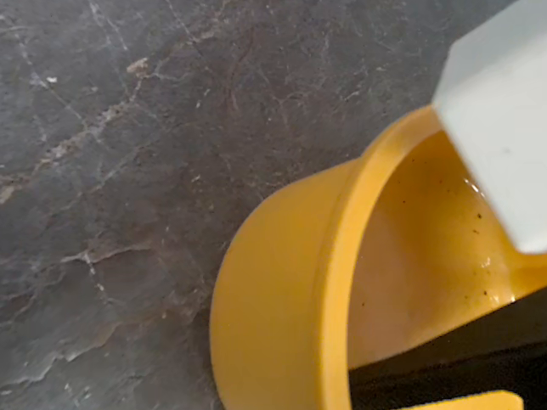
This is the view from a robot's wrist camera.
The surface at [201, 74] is 0.0 centimeters above the table.
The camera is 14.3 centimeters above the table.
